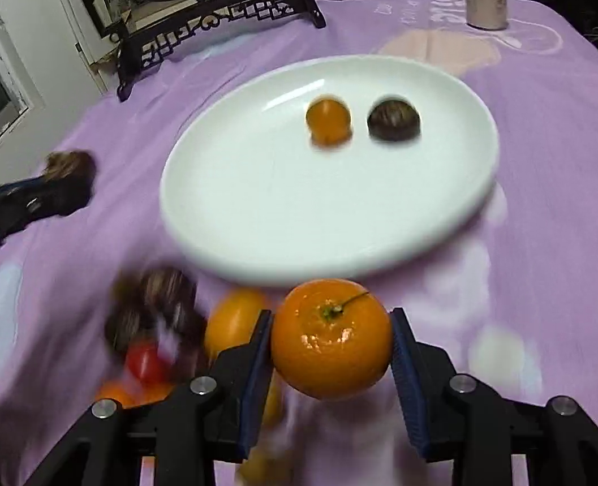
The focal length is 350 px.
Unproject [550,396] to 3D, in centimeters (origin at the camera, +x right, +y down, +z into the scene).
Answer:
(11.9, 7.7, 12.4)

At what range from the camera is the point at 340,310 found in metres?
0.10

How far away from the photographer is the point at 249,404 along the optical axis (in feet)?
0.25

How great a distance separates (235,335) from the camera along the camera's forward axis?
168 millimetres

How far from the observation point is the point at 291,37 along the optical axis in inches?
19.54

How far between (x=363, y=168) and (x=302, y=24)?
1.455ft

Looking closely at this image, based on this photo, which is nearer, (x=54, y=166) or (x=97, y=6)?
(x=54, y=166)

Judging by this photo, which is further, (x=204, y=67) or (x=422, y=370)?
(x=204, y=67)

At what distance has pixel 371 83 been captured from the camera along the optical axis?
30.5cm

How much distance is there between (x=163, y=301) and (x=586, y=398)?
24.7 centimetres

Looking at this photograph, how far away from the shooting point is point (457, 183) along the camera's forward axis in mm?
208

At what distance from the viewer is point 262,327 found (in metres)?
0.11

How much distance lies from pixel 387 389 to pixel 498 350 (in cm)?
6.0

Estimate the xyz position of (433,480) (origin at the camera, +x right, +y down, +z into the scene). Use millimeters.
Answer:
(58, 109, 123)

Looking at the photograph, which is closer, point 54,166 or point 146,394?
point 54,166

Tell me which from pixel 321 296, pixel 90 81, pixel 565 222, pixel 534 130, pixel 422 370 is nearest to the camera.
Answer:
pixel 422 370

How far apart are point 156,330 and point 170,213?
0.262ft

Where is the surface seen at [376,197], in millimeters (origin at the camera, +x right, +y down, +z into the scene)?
(52, -31, 228)

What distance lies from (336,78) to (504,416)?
13.01 inches

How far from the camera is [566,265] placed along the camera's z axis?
16.0 cm

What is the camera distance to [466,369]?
0.490ft

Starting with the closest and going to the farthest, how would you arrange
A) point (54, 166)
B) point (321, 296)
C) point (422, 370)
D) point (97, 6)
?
point (422, 370) < point (321, 296) < point (54, 166) < point (97, 6)

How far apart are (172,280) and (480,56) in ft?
1.28
